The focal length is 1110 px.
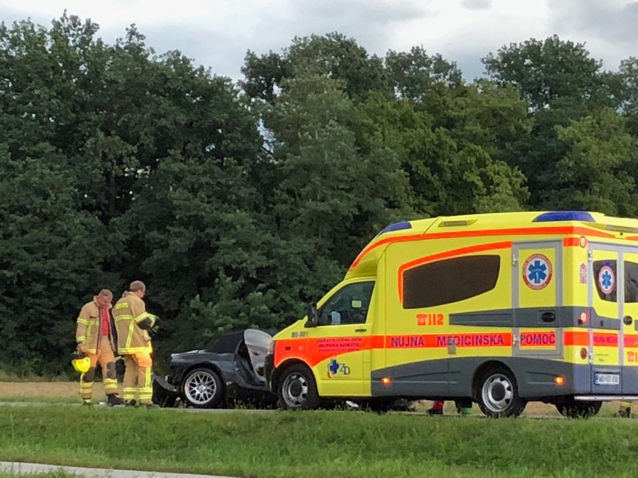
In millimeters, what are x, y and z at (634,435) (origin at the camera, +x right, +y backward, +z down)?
(3373, -11875, 2105)

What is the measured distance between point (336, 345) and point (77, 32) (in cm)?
3686

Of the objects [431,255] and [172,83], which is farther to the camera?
[172,83]

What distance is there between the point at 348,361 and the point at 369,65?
47.9 m

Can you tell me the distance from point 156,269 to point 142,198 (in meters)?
2.95

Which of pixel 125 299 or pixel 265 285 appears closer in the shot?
pixel 125 299

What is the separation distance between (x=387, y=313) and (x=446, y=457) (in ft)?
10.7

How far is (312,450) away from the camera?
12.8 metres

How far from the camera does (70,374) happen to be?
44.0 m

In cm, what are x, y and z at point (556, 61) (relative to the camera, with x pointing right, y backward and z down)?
(1447, -6788, -1086)

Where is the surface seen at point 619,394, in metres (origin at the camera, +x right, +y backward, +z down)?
(3.81, -14.09, 1.97)

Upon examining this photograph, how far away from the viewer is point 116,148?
4484 centimetres

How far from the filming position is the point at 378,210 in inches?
1785

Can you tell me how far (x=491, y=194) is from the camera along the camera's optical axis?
50500mm

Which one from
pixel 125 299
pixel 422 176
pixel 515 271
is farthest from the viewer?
pixel 422 176

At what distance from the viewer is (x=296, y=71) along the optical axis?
50531 millimetres

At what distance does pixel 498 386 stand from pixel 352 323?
97.2 inches

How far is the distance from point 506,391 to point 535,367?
0.60m

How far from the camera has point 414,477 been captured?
34.1 ft

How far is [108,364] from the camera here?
56.6 feet

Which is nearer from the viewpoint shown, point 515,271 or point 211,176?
point 515,271

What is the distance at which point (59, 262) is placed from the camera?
43250mm

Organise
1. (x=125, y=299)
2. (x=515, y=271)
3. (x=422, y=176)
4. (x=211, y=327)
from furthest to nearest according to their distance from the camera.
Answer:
(x=422, y=176)
(x=211, y=327)
(x=125, y=299)
(x=515, y=271)
